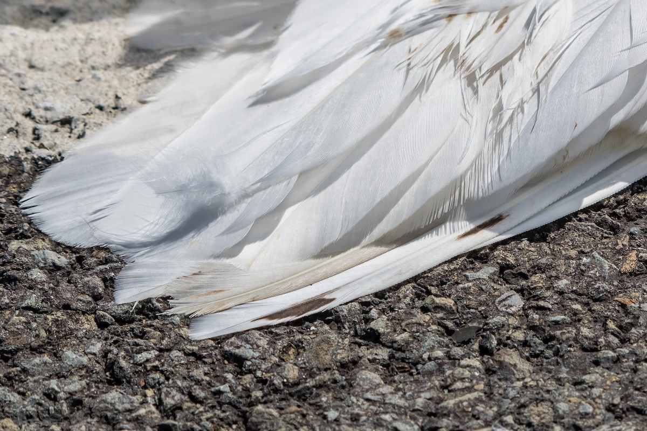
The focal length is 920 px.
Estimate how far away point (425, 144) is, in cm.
23.3
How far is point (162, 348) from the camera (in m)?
0.214
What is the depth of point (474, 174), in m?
0.233
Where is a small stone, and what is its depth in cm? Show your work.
Position in the image: (115, 402)
Endpoints: (94, 404), (139, 401)
Size in the image = sqrt((139 - 94)^2 + (404 - 401)^2) = 45 px
True size: about 1.0 cm
Distance = focal length * true size / size in the image = 920 * 1.0 / 45 = 20.4 cm
